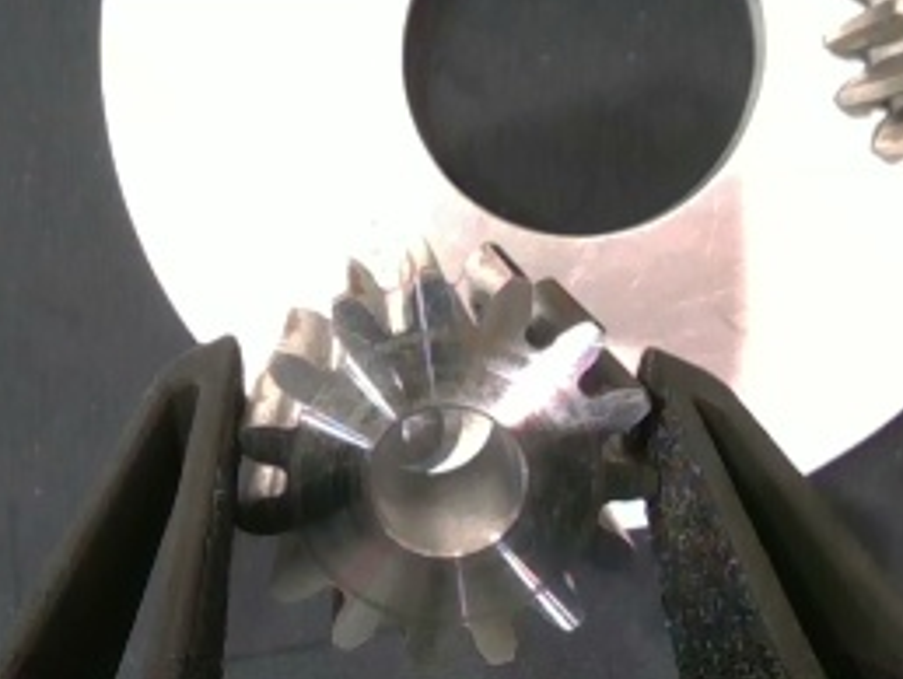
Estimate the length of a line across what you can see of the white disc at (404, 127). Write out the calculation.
Actual size: about 10.8 cm
Opposite edges: (110, 127), (869, 127)
Size in pixels = 869 - 110 = 759 px
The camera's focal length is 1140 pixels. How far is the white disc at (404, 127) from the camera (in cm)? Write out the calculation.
Distance from the camera = focal length * actual size / size in pixels = 1140 * 10.8 / 759 = 16.2 cm
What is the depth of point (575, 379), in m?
0.112
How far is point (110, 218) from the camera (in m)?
0.174
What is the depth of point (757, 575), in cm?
9.0
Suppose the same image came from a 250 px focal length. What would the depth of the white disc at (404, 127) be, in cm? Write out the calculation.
Distance from the camera = focal length * actual size / size in pixels = 250 * 10.8 / 759 = 3.6 cm
